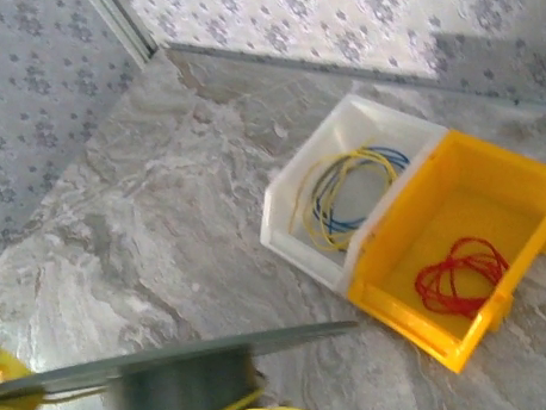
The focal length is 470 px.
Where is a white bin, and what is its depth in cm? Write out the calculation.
Position in the image: (358, 122)
Endpoints: (292, 263), (388, 108)
Size in the image = sqrt((388 - 292)^2 + (263 - 108)^2) = 182 px
True size: about 18.4 cm
Depth = focal length * true size / size in the image = 470 * 18.4 / 182 = 47.5 cm
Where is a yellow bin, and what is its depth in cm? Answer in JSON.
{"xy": [477, 188], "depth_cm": 45.4}
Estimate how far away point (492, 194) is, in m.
0.446
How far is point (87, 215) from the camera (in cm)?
68.9
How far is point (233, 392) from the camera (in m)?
0.214
